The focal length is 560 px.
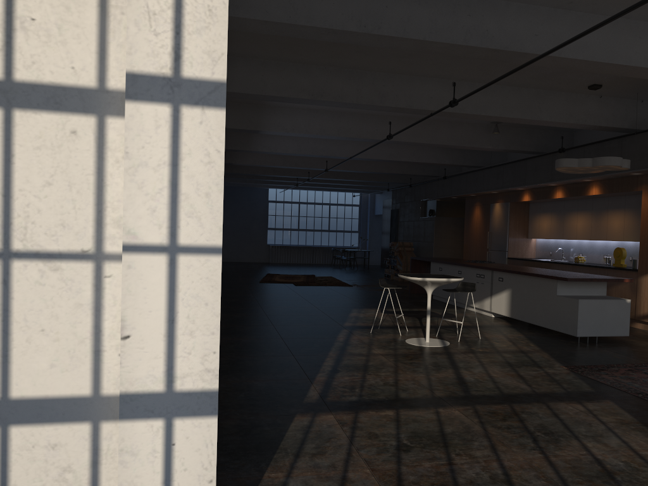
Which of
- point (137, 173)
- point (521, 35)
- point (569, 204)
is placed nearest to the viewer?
point (137, 173)

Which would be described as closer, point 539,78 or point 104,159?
point 104,159

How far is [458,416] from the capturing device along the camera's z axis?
15.5ft

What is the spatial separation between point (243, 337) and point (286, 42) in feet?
13.2

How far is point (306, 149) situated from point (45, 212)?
1201cm

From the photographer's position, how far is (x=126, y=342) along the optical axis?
2.34m

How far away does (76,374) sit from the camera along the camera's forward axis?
2.42 m

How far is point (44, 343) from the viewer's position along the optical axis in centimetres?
239

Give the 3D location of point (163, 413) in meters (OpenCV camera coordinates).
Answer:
(-0.78, 0.67, 2.39)

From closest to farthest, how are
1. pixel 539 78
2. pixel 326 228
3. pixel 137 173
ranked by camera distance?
pixel 137 173 < pixel 539 78 < pixel 326 228

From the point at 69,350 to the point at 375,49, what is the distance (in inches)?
242

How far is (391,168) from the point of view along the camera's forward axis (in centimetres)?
1769

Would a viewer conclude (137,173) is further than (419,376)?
No

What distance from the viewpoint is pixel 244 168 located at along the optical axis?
19366 mm

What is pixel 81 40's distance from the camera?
7.77 ft

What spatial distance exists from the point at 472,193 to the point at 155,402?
13.6 metres

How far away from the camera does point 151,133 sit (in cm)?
233

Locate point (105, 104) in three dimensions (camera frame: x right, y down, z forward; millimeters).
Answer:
(-1040, -648, 2402)

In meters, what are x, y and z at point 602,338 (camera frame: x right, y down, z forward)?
(3.99, 1.30, 8.79)

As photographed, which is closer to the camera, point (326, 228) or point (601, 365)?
point (601, 365)

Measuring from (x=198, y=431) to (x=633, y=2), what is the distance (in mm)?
5931

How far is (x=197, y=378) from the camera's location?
7.92 feet

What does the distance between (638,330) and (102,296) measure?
962cm
